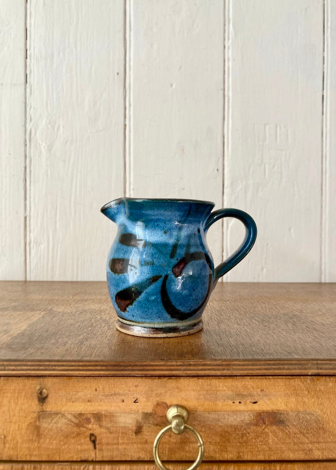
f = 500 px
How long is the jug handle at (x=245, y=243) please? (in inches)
2.4 inches
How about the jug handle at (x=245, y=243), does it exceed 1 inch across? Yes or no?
Yes
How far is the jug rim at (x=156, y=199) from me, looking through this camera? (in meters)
0.357 meters
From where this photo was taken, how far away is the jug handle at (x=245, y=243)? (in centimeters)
40.4 centimeters
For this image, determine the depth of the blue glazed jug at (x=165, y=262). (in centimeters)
35.6 centimeters
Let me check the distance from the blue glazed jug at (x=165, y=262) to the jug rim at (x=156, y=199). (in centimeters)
4.6 centimeters
